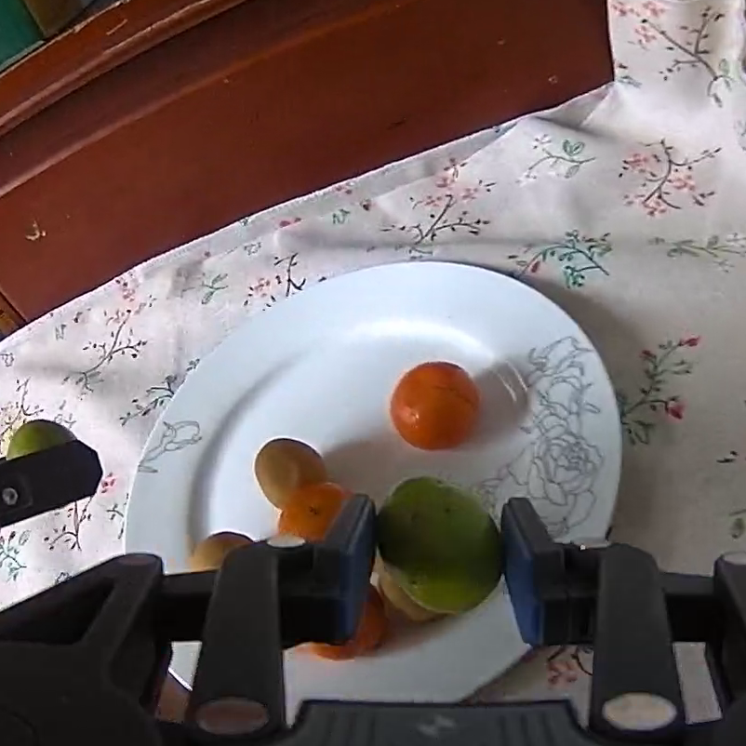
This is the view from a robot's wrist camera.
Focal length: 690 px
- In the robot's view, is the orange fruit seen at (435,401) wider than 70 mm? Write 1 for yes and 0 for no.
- 0
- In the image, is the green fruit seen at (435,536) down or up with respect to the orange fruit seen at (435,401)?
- down
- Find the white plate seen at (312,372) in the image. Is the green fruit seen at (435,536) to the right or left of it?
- right
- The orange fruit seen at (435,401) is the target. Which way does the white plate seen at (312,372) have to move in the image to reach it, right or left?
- right
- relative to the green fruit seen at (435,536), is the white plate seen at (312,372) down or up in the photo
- up
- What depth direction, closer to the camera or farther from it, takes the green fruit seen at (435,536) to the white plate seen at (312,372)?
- farther
